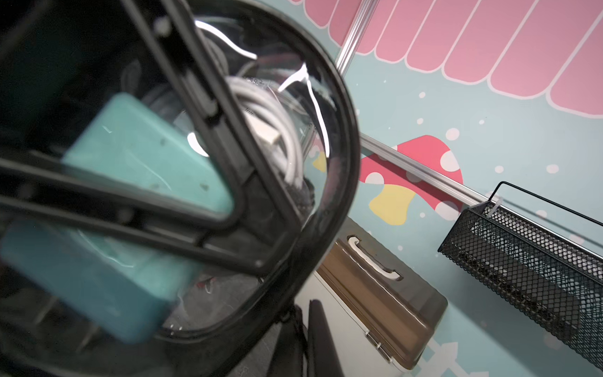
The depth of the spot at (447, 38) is 58.7 cm.
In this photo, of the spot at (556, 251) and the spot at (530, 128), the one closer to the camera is the spot at (556, 251).
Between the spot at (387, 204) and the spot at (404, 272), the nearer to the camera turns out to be the spot at (404, 272).
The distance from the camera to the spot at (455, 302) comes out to 51.4 cm.
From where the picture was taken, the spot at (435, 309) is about 44.5 cm away.
